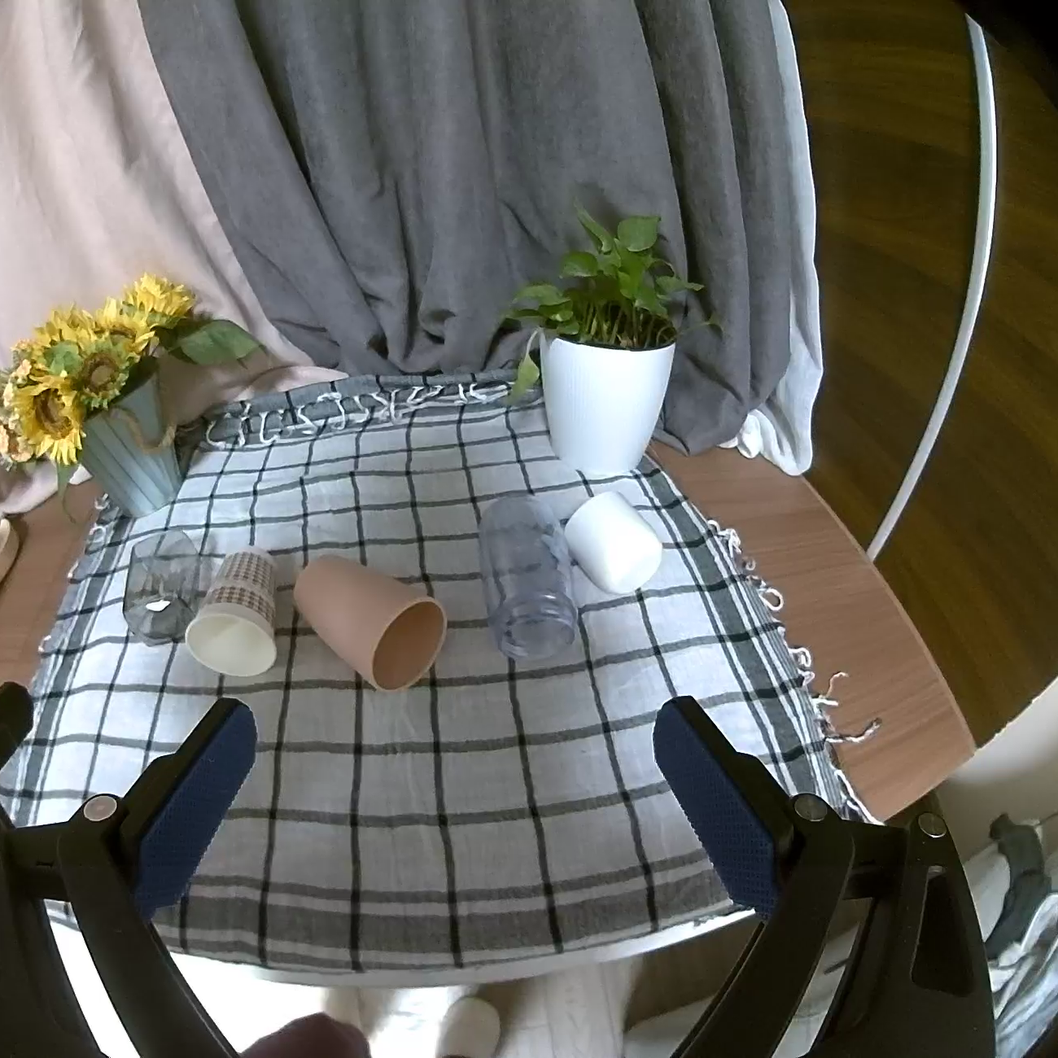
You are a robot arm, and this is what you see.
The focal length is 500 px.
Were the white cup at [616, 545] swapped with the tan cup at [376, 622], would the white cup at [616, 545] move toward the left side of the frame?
yes
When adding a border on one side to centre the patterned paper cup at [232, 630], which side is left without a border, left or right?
right
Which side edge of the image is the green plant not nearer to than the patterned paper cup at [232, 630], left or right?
left
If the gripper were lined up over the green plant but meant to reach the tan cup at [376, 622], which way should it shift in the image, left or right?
left
